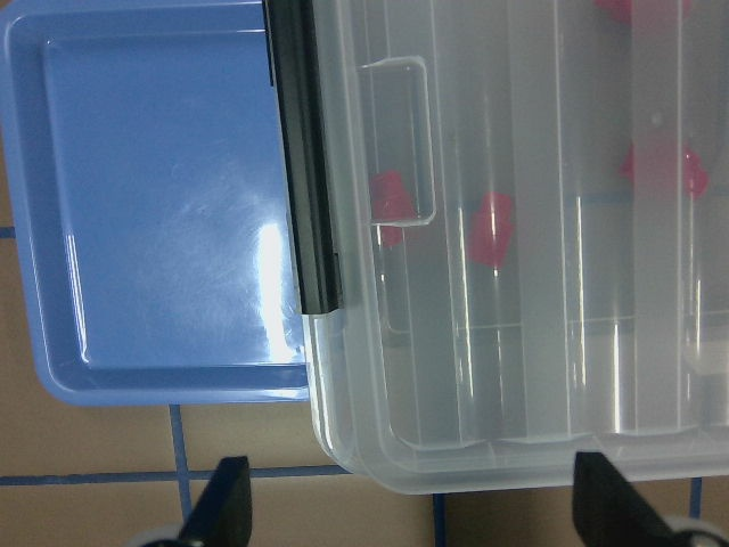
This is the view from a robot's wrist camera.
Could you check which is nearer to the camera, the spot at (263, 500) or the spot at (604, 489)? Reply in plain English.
Closer: the spot at (604, 489)

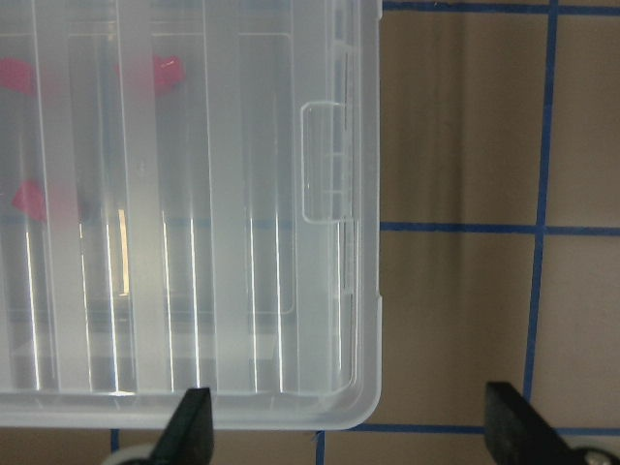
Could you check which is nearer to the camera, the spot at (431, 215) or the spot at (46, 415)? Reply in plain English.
Closer: the spot at (46, 415)

